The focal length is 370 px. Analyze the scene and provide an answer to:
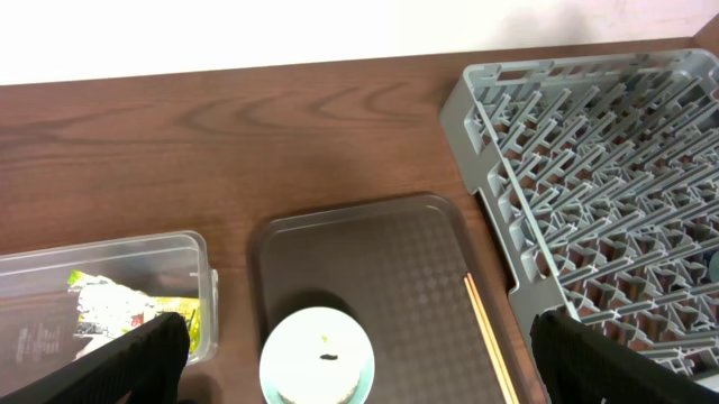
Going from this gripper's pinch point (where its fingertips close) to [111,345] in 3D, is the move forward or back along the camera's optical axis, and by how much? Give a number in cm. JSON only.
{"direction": "back", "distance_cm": 2.3}

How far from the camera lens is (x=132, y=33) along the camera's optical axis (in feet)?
1.709

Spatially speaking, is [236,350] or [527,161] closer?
[236,350]

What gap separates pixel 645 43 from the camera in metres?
0.790

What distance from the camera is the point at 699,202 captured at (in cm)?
53.3

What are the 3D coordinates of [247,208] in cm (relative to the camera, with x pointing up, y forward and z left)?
(-0.8, 50.5, 15.9)

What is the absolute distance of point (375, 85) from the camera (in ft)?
2.082

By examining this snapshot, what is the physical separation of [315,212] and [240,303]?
0.153m

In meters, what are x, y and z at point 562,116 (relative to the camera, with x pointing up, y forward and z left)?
(0.150, 0.628, -0.346)

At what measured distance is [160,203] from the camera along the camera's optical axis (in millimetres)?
493

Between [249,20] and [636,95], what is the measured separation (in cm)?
66.1

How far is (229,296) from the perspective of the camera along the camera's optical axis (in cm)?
44.8

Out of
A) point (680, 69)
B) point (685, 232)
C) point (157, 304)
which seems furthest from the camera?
point (680, 69)

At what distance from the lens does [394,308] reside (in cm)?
46.5

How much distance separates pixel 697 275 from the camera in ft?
1.724

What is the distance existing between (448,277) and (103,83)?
0.604 metres

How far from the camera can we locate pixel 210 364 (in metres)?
0.413

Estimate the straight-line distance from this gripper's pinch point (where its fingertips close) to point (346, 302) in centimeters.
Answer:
37.9

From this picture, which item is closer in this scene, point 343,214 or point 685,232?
point 343,214

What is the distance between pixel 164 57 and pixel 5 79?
229mm

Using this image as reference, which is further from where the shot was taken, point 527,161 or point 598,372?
point 527,161

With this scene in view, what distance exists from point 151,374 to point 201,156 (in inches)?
19.77

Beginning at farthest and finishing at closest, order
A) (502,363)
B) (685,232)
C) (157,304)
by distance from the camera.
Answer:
(685,232) → (502,363) → (157,304)

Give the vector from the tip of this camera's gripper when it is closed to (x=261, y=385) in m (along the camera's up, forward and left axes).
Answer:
(-0.173, 0.314, 0.113)

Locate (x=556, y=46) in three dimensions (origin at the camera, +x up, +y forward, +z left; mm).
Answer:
(320, 742, -398)

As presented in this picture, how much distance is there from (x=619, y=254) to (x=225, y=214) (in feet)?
1.849

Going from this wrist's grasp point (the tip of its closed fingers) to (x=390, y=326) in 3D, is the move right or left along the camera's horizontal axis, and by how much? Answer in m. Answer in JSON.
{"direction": "right", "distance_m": 0.036}
